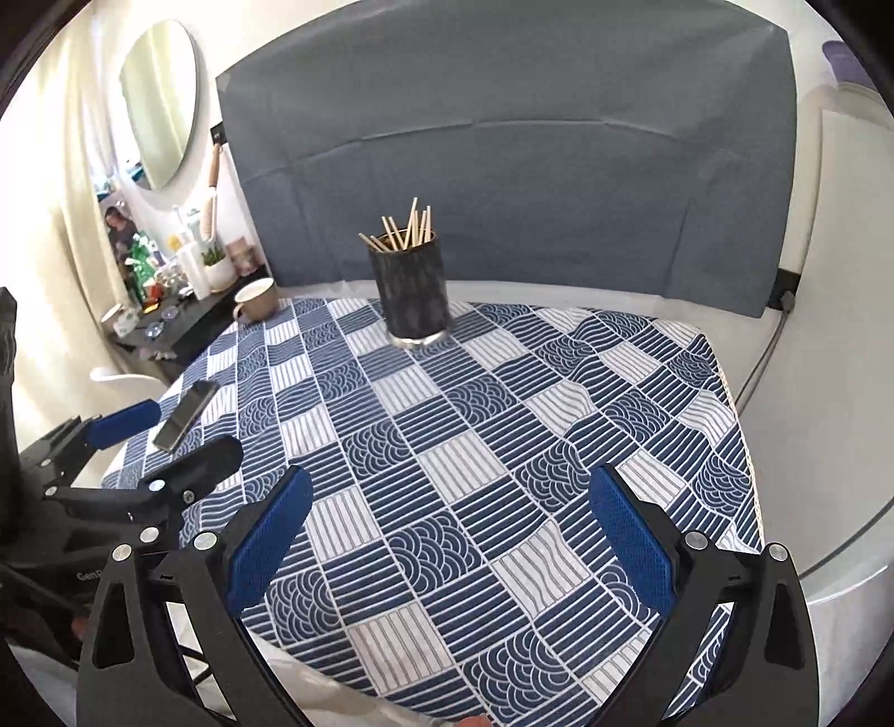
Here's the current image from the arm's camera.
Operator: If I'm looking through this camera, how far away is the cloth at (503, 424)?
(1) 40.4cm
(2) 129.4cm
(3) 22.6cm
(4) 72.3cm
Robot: 1
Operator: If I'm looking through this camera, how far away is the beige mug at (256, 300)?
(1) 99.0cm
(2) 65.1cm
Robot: 2
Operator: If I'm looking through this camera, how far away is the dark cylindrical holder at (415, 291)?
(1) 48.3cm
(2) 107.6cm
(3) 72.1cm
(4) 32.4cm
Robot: 1
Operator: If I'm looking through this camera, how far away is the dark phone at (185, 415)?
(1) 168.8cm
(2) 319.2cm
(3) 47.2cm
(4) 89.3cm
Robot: 3
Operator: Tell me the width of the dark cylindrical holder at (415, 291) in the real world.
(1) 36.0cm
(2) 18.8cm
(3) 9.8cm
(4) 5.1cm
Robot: 3
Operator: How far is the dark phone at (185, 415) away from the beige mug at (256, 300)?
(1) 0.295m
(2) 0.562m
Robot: 1
